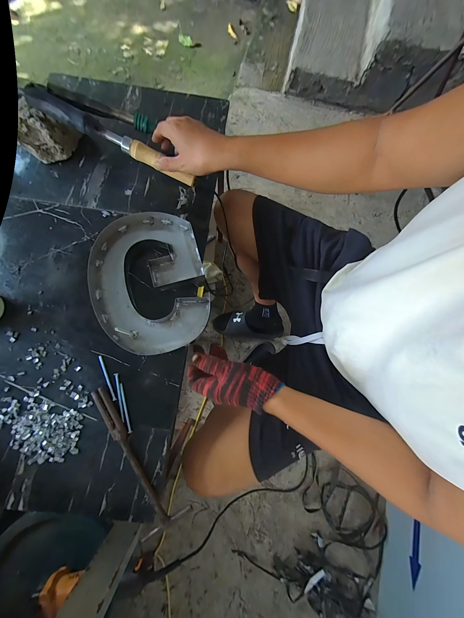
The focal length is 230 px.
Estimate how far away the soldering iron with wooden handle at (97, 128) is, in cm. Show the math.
Edge pixels: (20, 89), (193, 185)
Real size ≈ 36.0 cm
Apparent size = √((193 - 20)² + (185 - 89)²) = 198 px
Distance = focal length · real size / apparent size = 230 · 36.0 / 198 = 41.8 cm
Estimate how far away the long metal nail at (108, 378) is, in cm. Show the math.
Edge pixels: (98, 355), (115, 400)
Real size ≈ 7.7 cm
Apparent size = √((115 - 98)² + (400 - 355)²) = 48 px
Distance = focal length · real size / apparent size = 230 · 7.7 / 48 = 36.9 cm
